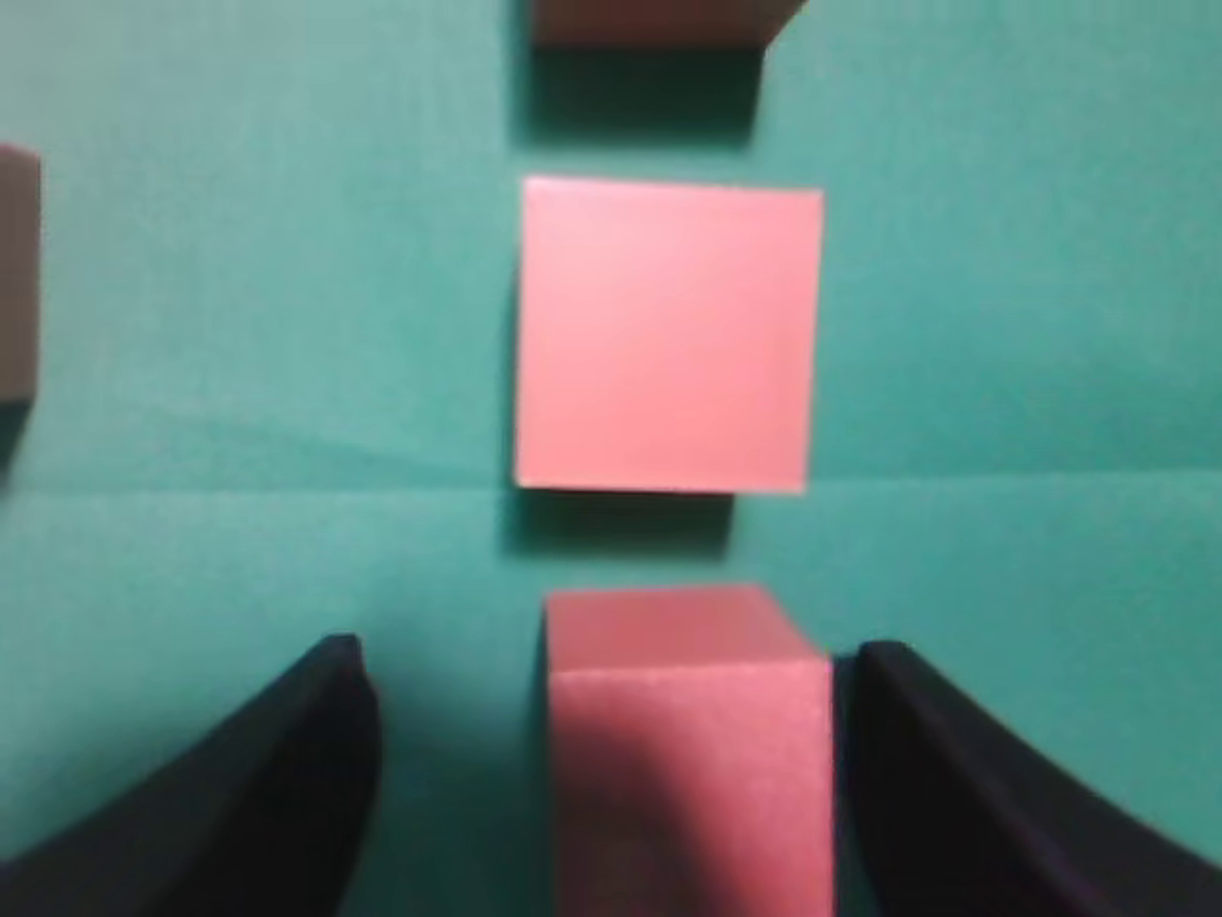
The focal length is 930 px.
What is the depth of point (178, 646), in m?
0.121
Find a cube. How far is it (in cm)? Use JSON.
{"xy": [669, 295], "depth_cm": 9.2}
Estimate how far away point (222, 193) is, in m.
0.115
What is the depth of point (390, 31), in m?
0.115
